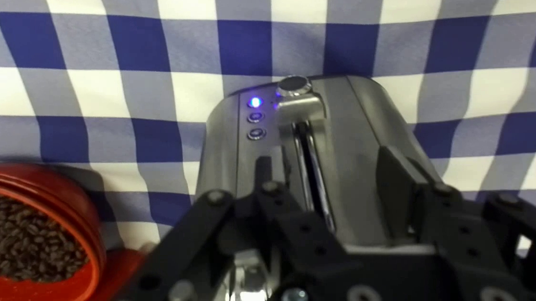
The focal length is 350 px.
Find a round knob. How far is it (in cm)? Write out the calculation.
Location: (293, 85)
Endpoints: (277, 87), (311, 85)
Size in the image = √((311 - 277)² + (87 - 85)²) = 34 px
True size ≈ 2.2 cm
Depth = focal length × true size / size in the image = 350 × 2.2 / 34 = 22.6 cm
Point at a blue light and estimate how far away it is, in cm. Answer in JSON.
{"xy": [255, 102], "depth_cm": 24.8}
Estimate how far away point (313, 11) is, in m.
0.255
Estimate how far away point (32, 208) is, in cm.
31.4
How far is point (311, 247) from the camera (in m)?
0.089
